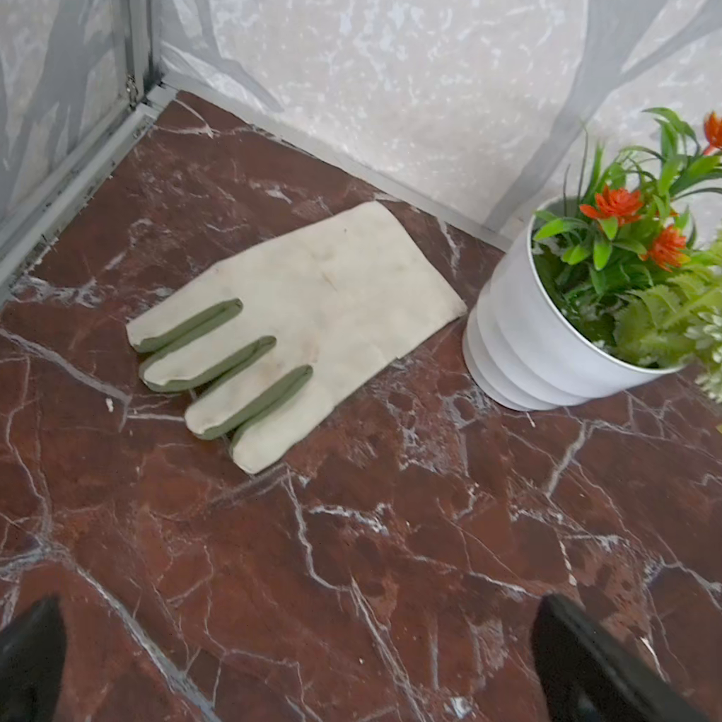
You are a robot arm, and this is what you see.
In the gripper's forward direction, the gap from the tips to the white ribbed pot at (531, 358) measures 22.1 centimetres.
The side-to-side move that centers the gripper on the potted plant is 19.9 centimetres to the right.
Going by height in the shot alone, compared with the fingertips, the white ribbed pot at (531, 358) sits higher.
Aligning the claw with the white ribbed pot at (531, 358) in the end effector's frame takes 15.9 centimetres to the right and 5.7 centimetres down.
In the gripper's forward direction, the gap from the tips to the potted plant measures 22.0 centimetres.
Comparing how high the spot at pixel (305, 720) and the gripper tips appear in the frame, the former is lower.
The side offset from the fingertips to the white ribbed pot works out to 15.9 centimetres to the right.
